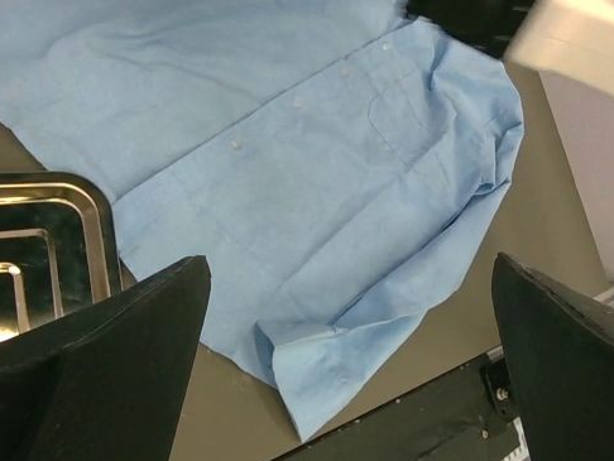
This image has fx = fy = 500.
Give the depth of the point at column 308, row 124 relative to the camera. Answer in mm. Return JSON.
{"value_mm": 517}

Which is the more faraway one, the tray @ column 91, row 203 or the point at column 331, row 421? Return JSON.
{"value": "point at column 331, row 421"}

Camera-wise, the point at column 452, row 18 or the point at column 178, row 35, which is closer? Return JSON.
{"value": "point at column 452, row 18"}

